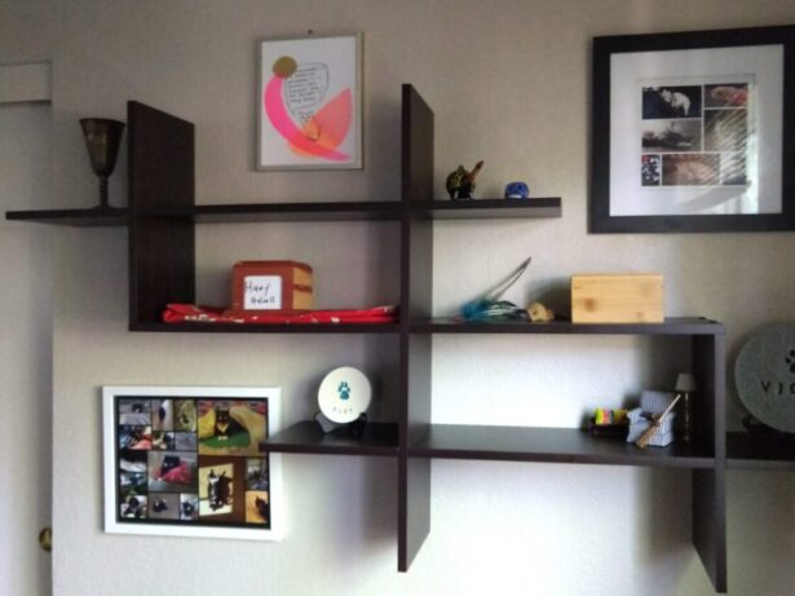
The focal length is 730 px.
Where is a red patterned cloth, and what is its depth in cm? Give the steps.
Pixel: (279, 319)
Edge pixels: (163, 314), (398, 317)
Size in the image = sqrt((398 - 163)^2 + (317 - 314)^2) = 235 px
Real size ≈ 45.3 cm
Depth = focal length * real size / size in the image = 730 * 45.3 / 235 = 140.7 cm
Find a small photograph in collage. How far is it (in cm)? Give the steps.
Pixel: (230, 427)
Edge pixels: (198, 429), (266, 425)
Size in the image = sqrt((266 - 198)^2 + (429 - 425)^2) = 68 px
Real size ≈ 14.7 cm
Depth = focal length * real size / size in the image = 730 * 14.7 / 68 = 157.8 cm
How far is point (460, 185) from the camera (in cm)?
139.2
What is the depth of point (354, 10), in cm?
155.1
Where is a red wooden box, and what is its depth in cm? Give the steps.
Pixel: (272, 287)
Edge pixels: (233, 287), (312, 286)
Size in the image = sqrt((312 - 233)^2 + (287 - 286)^2) = 79 px
Real size ≈ 15.6 cm
Depth = focal length * real size / size in the image = 730 * 15.6 / 79 = 144.2 cm
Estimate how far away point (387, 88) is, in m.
1.54
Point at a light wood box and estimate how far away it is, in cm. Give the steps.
Pixel: (617, 299)
Edge pixels: (572, 299), (662, 298)
Size in the image = sqrt((662 - 572)^2 + (299 - 298)^2) = 90 px
Real size ≈ 16.2 cm
Depth = focal length * real size / size in the image = 730 * 16.2 / 90 = 131.4 cm
